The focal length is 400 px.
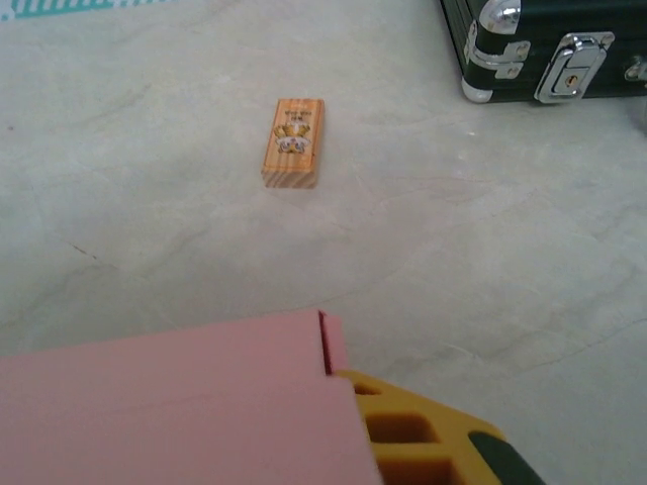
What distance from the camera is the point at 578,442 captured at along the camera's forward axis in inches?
5.97

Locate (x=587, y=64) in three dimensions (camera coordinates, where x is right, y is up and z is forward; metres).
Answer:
(0.145, 0.097, 0.211)

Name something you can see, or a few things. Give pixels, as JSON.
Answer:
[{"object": "flat pink panel", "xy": [173, 404]}]

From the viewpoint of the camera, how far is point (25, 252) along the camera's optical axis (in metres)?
0.21

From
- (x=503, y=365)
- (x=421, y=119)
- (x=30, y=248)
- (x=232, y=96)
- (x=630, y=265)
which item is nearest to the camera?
(x=503, y=365)

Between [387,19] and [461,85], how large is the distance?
0.09 meters

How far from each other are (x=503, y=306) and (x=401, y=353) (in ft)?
0.17

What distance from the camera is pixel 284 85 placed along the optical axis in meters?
0.28

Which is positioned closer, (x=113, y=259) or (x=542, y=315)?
(x=542, y=315)

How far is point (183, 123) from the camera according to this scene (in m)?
0.26

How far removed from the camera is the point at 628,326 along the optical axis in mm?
174

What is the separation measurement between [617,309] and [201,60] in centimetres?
30.4

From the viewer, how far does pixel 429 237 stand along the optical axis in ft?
0.67

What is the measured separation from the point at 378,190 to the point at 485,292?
0.08m

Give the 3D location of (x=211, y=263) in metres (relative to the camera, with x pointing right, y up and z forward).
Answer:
(-0.055, -0.010, 0.204)

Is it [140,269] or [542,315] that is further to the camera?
[140,269]

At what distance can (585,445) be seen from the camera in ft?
0.50

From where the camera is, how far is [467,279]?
19.0 centimetres
